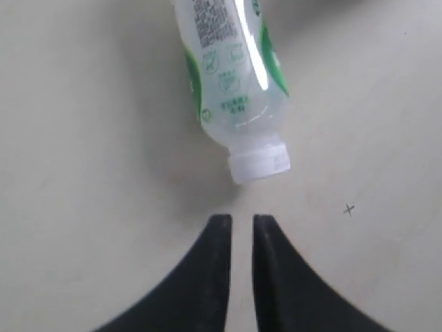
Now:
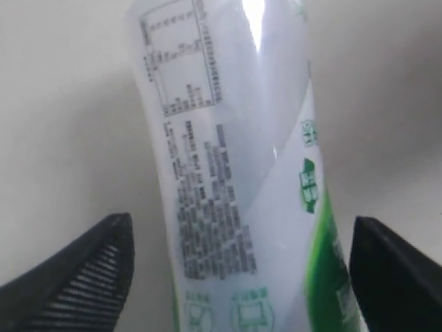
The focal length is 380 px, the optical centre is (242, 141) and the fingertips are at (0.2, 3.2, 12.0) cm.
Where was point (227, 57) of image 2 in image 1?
out of view
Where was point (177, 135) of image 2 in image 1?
out of view
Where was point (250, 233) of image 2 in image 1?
[232, 18]
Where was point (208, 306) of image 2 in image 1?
[216, 55]
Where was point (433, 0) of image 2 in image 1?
out of view
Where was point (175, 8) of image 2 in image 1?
out of view
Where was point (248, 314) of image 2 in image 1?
[235, 53]
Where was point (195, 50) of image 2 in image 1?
out of view
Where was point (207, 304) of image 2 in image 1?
[215, 54]
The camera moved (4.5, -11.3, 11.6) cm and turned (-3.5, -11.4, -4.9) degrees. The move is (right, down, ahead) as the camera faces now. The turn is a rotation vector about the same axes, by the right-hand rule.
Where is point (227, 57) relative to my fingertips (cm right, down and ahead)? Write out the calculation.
In image 1: out of view, so can't triangulate
Estimated depth: about 10.7 cm
Right of the camera = (x - centre x) * depth / focal length = (227 - 242) * 10.7 / 380 = -0.4 cm
Down from the camera = (y - centre y) * depth / focal length = (57 - 141) * 10.7 / 380 = -2.4 cm
Offset = (right, down, depth) - fingertips = (-0.4, -2.4, 10.7) - (0.2, 3.2, 12.0) = (-0.6, -5.6, -1.3) cm
Between the fingers? no
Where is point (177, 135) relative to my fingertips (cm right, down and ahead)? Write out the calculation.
In image 1: out of view, so can't triangulate
Estimated depth: about 11.4 cm
Right of the camera = (x - centre x) * depth / focal length = (177 - 242) * 11.4 / 380 = -1.9 cm
Down from the camera = (y - centre y) * depth / focal length = (135 - 141) * 11.4 / 380 = -0.2 cm
Offset = (right, down, depth) - fingertips = (-1.9, -0.2, 11.4) - (0.2, 3.2, 12.0) = (-2.1, -3.4, -0.6) cm
Between the fingers? no
